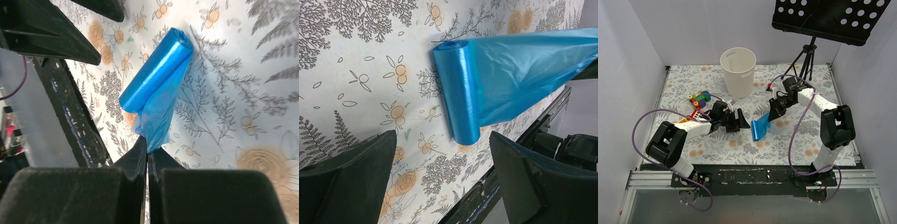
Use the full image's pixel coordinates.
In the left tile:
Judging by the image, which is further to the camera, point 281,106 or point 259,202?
point 281,106

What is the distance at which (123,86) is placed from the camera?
0.276 m

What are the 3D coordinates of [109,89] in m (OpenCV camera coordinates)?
(-0.066, -0.040, 0.300)

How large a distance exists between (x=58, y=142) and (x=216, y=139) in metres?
0.440

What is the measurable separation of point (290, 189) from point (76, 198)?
0.653 ft

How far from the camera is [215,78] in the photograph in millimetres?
185

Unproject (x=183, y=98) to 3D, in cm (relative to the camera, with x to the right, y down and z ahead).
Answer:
(3.9, -1.7, 21.4)

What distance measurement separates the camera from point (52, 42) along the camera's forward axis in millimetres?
168

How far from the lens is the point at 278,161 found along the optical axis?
16.4 cm

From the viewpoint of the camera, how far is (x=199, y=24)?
0.601 ft

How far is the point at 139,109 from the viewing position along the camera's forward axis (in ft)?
0.751

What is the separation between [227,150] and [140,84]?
11.8cm

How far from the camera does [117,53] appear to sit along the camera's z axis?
26.9 centimetres

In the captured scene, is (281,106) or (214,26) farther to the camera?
(214,26)

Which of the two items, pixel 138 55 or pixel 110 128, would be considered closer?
pixel 138 55

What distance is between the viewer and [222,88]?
0.599 feet

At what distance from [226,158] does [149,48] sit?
15.7 cm
